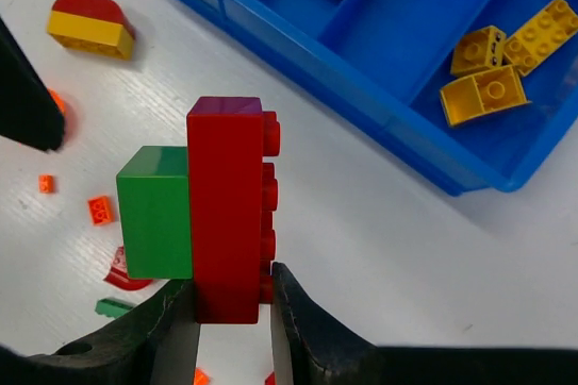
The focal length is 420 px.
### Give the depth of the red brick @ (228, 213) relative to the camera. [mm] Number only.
112

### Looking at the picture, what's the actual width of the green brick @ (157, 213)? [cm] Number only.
1.9

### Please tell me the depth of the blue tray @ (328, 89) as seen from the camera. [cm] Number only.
34.4

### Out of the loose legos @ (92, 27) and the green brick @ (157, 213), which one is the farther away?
loose legos

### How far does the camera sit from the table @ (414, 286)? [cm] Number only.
35.8

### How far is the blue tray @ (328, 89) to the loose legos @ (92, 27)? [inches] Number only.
8.0

